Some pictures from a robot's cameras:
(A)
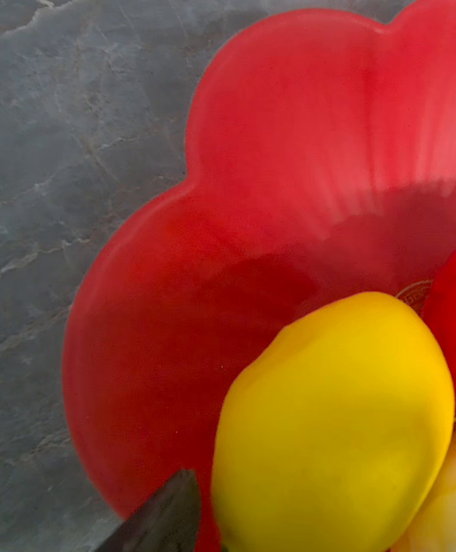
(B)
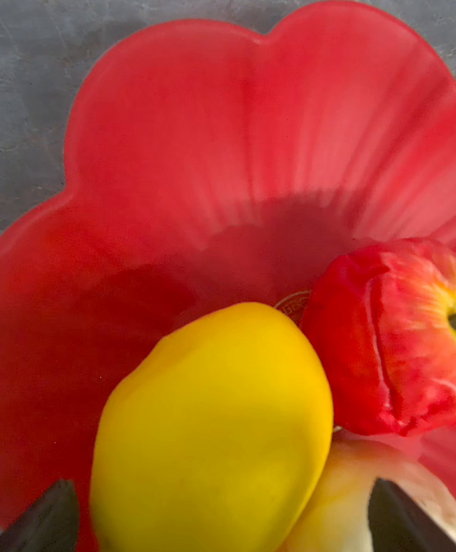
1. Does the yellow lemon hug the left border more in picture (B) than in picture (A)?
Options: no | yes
yes
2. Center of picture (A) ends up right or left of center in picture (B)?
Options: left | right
left
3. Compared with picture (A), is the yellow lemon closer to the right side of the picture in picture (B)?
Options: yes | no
no
